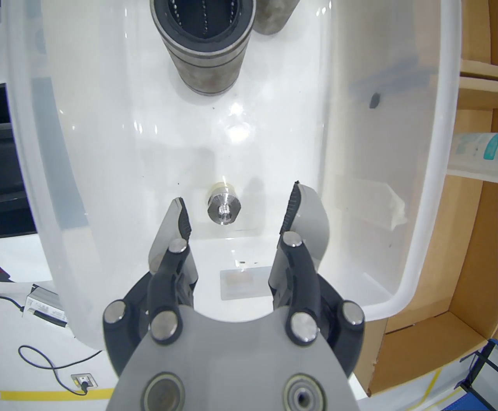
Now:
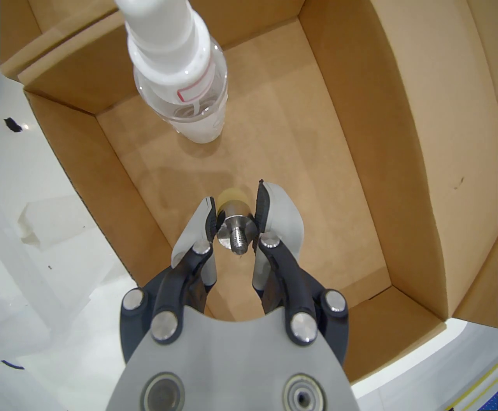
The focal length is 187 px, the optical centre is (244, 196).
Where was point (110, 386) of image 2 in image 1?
hidden
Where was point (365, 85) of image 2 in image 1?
out of view
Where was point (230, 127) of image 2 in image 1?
hidden
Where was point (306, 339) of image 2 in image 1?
on the gripper
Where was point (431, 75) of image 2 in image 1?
out of view
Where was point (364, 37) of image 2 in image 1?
out of view
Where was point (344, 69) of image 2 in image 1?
out of view
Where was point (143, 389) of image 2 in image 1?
on the gripper
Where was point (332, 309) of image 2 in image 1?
on the gripper
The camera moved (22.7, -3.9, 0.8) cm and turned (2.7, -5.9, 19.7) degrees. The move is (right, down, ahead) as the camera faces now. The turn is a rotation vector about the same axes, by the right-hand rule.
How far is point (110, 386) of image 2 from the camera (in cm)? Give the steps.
Match in image 1: hidden, so can't triangulate
Depth by eye ≈ 21.3 cm
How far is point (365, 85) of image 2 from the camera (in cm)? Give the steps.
Match in image 1: out of view, so can't triangulate
Depth by eye ≈ 13.4 cm
